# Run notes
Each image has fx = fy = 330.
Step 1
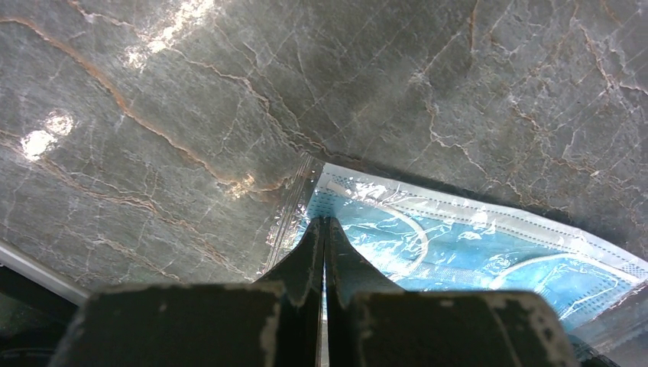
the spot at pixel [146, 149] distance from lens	12.5 cm
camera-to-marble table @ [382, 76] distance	11.8 cm
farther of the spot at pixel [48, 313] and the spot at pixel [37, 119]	The spot at pixel [48, 313]
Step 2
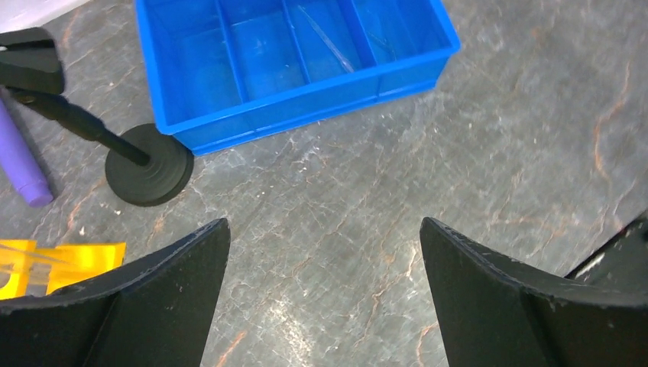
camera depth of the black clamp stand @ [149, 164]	40.8 cm
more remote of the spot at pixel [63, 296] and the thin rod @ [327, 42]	The thin rod @ [327, 42]
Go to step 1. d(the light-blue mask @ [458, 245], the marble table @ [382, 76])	9.3 cm
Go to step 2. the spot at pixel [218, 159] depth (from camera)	42.9 cm
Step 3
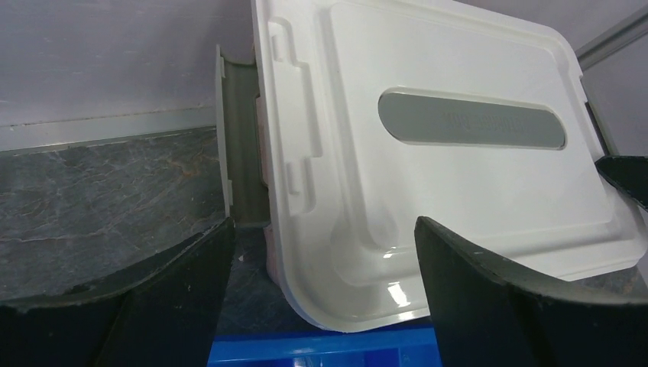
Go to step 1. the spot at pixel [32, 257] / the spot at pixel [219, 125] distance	11.0 cm
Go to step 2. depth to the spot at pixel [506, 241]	39.5 cm
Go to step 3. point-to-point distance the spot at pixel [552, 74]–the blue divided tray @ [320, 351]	28.4 cm
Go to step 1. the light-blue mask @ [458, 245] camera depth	16.3 cm
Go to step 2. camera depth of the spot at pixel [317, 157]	42.7 cm
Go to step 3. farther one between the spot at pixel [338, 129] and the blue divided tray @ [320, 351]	The blue divided tray @ [320, 351]
